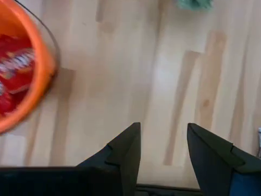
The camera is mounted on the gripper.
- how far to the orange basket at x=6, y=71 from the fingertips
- 25.7 centimeters.
